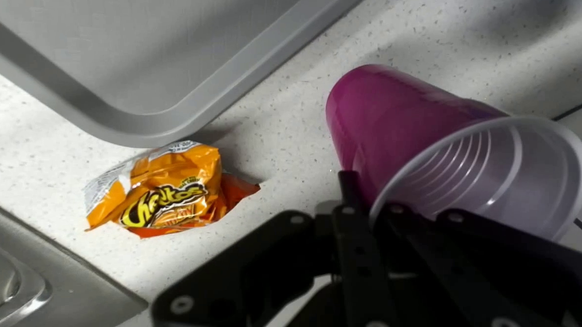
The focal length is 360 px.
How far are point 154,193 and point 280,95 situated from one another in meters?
0.120

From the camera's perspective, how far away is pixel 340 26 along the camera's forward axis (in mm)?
261

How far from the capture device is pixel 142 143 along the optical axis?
264 mm

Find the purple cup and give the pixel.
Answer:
[393,116]

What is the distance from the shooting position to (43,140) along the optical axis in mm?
264

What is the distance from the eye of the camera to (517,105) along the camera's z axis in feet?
1.130

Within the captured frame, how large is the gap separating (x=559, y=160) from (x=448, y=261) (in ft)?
0.306

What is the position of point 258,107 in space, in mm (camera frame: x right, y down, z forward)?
(-26, -45, 286)

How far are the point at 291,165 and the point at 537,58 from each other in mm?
237

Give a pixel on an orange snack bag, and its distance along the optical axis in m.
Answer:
[167,195], 0.248 m

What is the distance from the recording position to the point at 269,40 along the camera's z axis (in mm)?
247

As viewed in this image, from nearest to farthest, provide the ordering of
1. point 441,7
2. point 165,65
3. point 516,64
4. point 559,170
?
point 559,170
point 165,65
point 441,7
point 516,64

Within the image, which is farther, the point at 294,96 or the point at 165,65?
the point at 294,96

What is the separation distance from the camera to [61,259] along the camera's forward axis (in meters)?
0.332

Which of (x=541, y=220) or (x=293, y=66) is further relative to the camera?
(x=293, y=66)

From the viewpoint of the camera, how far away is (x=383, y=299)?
79mm

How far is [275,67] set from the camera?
0.252m

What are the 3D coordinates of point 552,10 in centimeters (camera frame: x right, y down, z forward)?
(21.3, -12.4, 29.1)

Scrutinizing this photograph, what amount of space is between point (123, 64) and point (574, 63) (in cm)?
38.2
